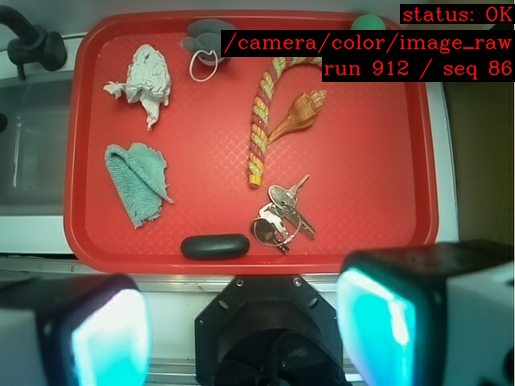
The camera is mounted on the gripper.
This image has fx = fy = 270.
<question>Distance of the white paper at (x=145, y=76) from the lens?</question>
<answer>27.1 centimeters</answer>
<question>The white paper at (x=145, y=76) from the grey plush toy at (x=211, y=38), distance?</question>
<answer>8.0 centimeters</answer>
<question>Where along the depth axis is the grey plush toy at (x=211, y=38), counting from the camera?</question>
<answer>27.2 centimeters</answer>
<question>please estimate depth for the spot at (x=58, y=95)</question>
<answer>30.5 centimeters</answer>
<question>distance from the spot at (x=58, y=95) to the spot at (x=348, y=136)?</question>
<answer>35.0 centimeters</answer>
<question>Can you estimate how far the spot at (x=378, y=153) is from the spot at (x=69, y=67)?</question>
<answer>38.7 centimeters</answer>
